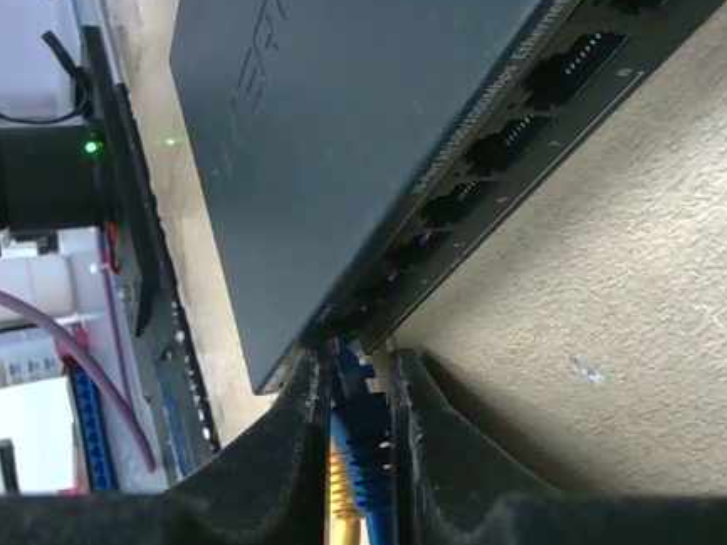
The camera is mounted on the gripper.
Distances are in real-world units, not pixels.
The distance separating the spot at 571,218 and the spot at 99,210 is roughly fifteen inches.
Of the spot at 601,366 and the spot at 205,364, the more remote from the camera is the spot at 205,364.
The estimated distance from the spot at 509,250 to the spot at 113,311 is eighteen inches.
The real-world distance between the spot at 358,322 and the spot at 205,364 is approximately eight inches.
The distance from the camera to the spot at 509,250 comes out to five inches.
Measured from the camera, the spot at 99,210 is seventeen inches away.
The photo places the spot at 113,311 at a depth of twenty-one inches.
